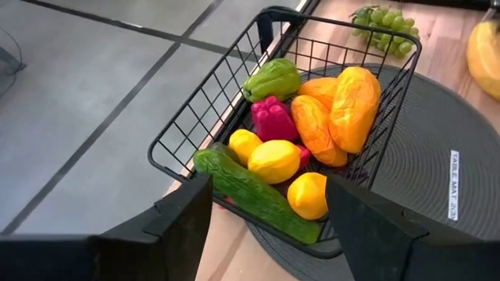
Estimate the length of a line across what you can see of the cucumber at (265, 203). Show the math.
Actual span ≈ 17.6 cm
Endpoints: (195, 154), (317, 239)
Span in the image = sqrt((317 - 195)^2 + (239 - 154)^2) = 149 px
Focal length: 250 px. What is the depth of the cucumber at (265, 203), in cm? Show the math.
Depth = focal length * actual span / span in the image = 250 * 17.6 / 149 = 29.5 cm
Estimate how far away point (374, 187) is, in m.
0.337
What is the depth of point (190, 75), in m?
1.772
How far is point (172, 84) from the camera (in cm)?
176.0
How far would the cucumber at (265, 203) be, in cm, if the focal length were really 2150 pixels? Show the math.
Depth = focal length * actual span / span in the image = 2150 * 17.6 / 149 = 254.0 cm
